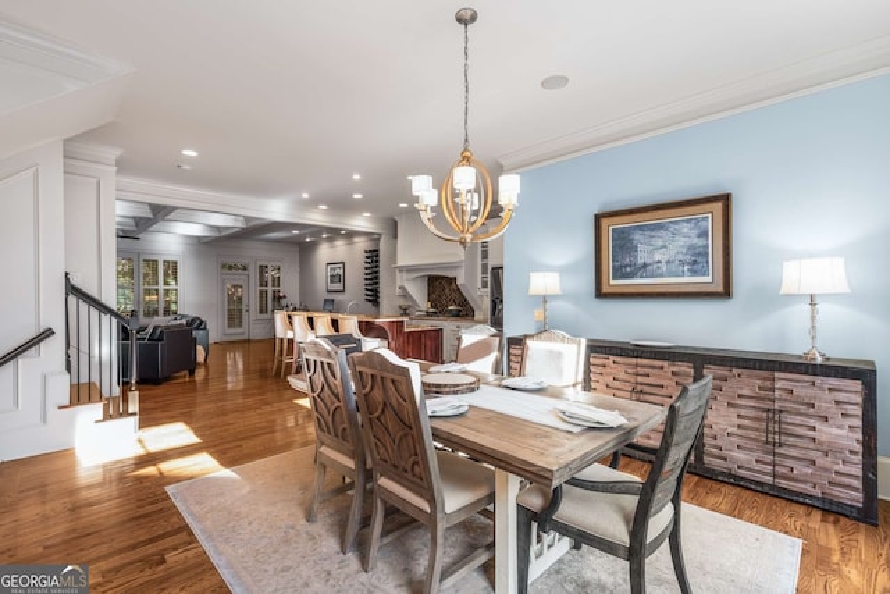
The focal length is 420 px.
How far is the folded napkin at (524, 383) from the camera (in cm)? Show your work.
Opposite edges: (501, 382), (547, 385)
True span ≈ 26.2 cm
Span in pixels = √((547 − 501)² + (385 − 382)²) = 46 px
Distance = focal length × true span ÷ span in pixels = 420 × 26.2 ÷ 46 = 239.2 cm
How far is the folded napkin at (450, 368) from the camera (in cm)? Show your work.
Opposite edges: (427, 369), (467, 369)
True span ≈ 26.3 cm
Span in pixels = 467 − 427 = 40 px
Distance = focal length × true span ÷ span in pixels = 420 × 26.3 ÷ 40 = 276.1 cm
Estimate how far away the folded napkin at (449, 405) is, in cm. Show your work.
Opposite edges: (425, 407), (468, 407)
True span ≈ 20.1 cm
Span in pixels = 468 − 425 = 43 px
Distance = focal length × true span ÷ span in pixels = 420 × 20.1 ÷ 43 = 196.3 cm
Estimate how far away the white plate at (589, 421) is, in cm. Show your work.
Opposite edges: (557, 413), (615, 428)
True span ≈ 24.2 cm
Span in pixels = √((615 − 557)² + (428 − 413)²) = 60 px
Distance = focal length × true span ÷ span in pixels = 420 × 24.2 ÷ 60 = 169.4 cm
